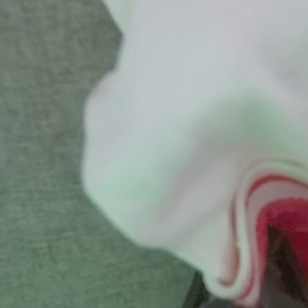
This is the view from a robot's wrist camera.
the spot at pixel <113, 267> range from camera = 9 cm
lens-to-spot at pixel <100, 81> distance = 8 cm
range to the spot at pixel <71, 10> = 8 cm
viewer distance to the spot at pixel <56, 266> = 9 cm
